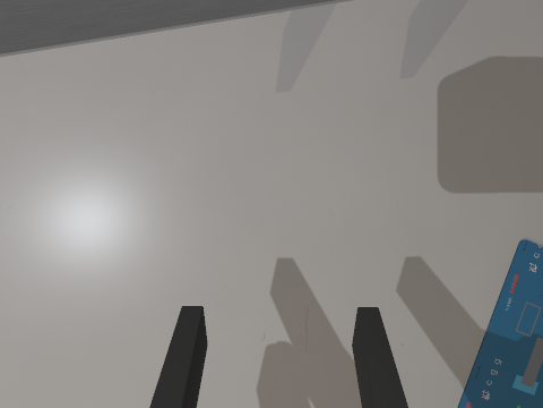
What's the straight distance from the spot at pixel (373, 226) over to the spot at pixel (282, 302)?
Options: 14 cm | 24 cm | 5 cm | 9 cm
5 cm
what is distance of the card @ (539, 332) to the camera
Options: 62 cm | 29 cm | 20 cm | 43 cm
20 cm
How far is the spot at pixel (373, 226) from me, looking through this camera?
Options: 19 cm | 29 cm
19 cm
Length of the straight line joining the spot at pixel (444, 397) and the card @ (539, 332)?
Options: 5 cm | 3 cm
5 cm
